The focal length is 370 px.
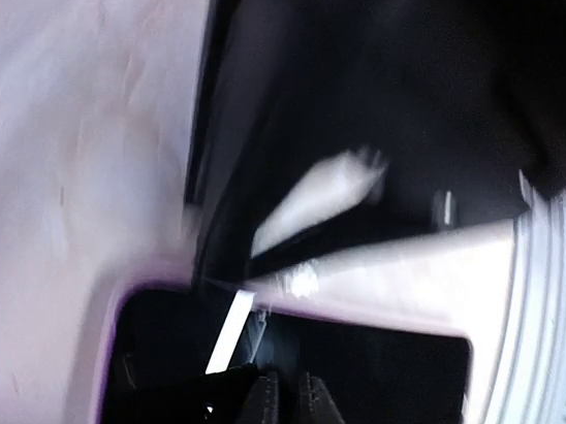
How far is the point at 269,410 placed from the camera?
75 mm

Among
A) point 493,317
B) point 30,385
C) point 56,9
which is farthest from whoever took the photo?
point 493,317

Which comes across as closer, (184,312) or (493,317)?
(184,312)

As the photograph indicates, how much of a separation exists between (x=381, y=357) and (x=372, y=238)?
0.046m

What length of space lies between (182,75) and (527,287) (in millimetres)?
213

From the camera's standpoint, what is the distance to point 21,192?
0.305ft

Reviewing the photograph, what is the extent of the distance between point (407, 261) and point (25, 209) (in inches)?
5.62

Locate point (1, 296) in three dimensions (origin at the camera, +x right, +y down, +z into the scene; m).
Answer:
(-0.084, 0.025, 0.084)

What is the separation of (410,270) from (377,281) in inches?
0.74

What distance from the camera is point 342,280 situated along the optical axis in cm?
13.1

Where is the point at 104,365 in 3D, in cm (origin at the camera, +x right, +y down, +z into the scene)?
(-5.2, 4.5, 9.2)

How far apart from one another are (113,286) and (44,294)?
0.86 inches

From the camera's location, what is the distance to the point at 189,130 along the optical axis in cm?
12.0

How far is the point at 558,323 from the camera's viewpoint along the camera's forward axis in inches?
7.45

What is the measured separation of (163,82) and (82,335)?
89 millimetres

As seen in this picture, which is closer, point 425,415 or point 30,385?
point 30,385

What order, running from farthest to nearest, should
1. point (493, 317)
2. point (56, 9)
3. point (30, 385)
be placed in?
point (493, 317) → point (56, 9) → point (30, 385)

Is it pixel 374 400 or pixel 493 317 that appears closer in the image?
pixel 374 400

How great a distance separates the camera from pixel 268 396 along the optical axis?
0.263 ft

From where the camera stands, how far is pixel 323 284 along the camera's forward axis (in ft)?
0.418

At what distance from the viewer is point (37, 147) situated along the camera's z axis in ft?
0.320

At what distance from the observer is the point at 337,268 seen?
131 mm

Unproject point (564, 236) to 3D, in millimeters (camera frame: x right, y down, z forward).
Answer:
(208, 18, 214)
